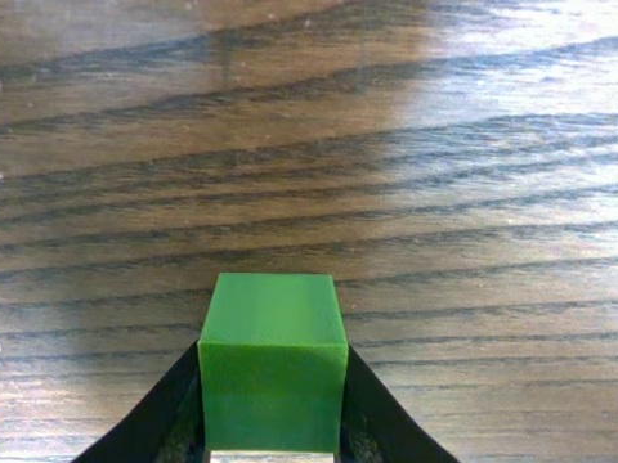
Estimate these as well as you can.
checking depth order, the spot at pixel (372, 344) or the green cube near (272, 347) nearer the camera?

the green cube near (272, 347)

I'm trying to figure out if the spot at pixel (234, 107) or the spot at pixel (543, 324) is closer to the camera. Which?

the spot at pixel (234, 107)

Between the spot at pixel (484, 347) and the spot at pixel (220, 431), what's closest to the camera?

the spot at pixel (220, 431)

